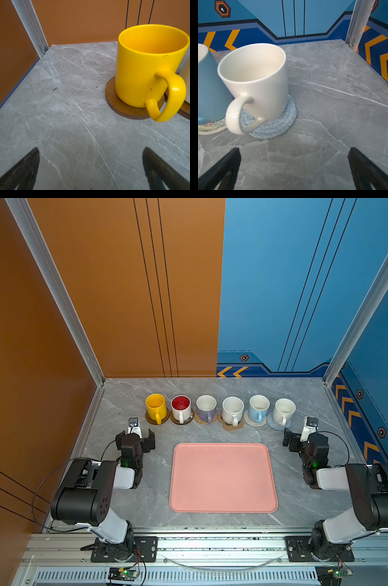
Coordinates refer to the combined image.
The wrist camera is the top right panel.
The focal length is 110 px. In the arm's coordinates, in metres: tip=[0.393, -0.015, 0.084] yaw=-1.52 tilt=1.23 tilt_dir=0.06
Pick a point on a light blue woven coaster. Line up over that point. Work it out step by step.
Light blue woven coaster: pixel (277, 126)
Spot straight below the gripper: (296, 170)
Offset right in the picture ≈ -0.031 m
Offset up in the picture ≈ 0.058 m
Picture right, in the arm's axes = (cos(yaw), sin(yaw)) = (cos(-1.52), sin(-1.52)) = (0.051, -0.999)
Picture up, in the arm's axes = (-sin(yaw), cos(yaw)) = (0.999, 0.051)
Move = offset right * picture right + offset up * picture up = -0.031 * (0.051, -0.999) + 0.058 * (0.999, 0.051) = (0.056, 0.034) m
Target = tip + move = (0.393, -0.015) + (0.056, 0.034) = (0.449, 0.019) m
Length of the move = sqrt(0.056^2 + 0.034^2) = 0.066 m
Lined up to begin with (within 0.02 m)? 0.066 >= 0.02, so no
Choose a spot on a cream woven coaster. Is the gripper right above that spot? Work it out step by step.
Cream woven coaster: pixel (210, 129)
Spot straight below the gripper: (296, 170)
Offset right in the picture ≈ -0.149 m
Offset up in the picture ≈ 0.058 m
Picture right, in the arm's axes = (cos(yaw), sin(yaw)) = (cos(-1.52), sin(-1.52)) = (0.051, -0.999)
Picture up, in the arm's axes = (-sin(yaw), cos(yaw)) = (0.999, 0.051)
Move = offset right * picture right + offset up * picture up = -0.149 * (0.051, -0.999) + 0.058 * (0.999, 0.051) = (0.050, 0.152) m
Target = tip + move = (0.393, -0.015) + (0.050, 0.152) = (0.443, 0.137) m
Length of the move = sqrt(0.050^2 + 0.152^2) = 0.160 m
Lined up (within 0.02 m)? 0.160 >= 0.02, so no
